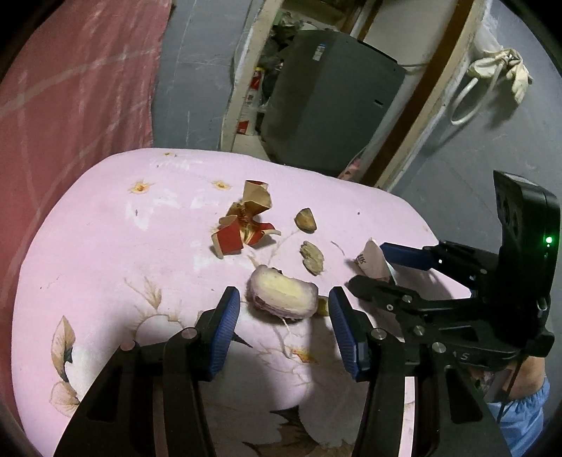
Question: Camera-to-point at x=193, y=205 range?
Answer: 0.146 meters

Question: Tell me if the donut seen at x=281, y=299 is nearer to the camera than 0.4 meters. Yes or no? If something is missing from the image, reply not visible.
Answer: not visible

Question: Point to the grey appliance. If something is missing from the image, reply not visible.
Answer: x=330, y=98

